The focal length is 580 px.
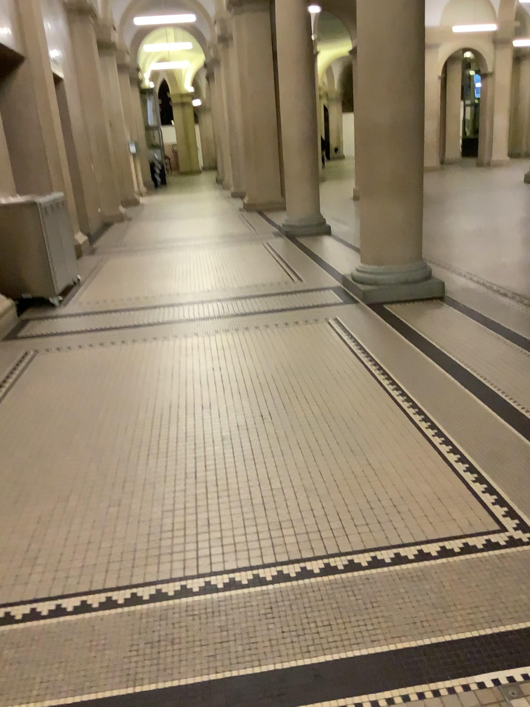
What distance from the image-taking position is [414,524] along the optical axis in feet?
6.90

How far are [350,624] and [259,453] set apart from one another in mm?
1075

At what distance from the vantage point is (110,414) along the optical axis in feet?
10.6

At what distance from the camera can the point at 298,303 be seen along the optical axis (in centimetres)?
497

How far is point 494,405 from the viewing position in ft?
9.63

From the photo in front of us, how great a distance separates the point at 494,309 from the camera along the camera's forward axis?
14.5ft

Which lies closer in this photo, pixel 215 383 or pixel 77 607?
pixel 77 607

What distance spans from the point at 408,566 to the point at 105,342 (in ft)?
10.5

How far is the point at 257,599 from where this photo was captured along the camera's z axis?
5.97 feet

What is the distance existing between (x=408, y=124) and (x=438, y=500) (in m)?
3.44

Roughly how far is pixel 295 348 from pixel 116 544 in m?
2.15

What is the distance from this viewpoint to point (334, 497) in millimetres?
2312

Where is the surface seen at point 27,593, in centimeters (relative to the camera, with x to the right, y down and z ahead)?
(-77, 81, 191)

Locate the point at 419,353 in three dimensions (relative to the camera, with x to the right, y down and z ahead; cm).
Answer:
(99, 5, 370)

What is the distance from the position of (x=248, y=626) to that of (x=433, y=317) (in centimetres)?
318

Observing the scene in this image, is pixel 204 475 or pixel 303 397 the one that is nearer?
pixel 204 475

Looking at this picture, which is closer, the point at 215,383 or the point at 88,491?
the point at 88,491

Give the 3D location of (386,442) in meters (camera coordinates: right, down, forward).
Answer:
(0.56, 0.44, 2.69)

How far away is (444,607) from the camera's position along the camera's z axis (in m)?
1.73

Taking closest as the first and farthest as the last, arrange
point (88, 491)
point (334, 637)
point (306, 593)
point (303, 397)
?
point (334, 637), point (306, 593), point (88, 491), point (303, 397)

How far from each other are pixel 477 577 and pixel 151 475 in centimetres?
139

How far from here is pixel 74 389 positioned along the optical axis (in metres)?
3.62

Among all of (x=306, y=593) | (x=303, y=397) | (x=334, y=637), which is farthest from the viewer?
(x=303, y=397)
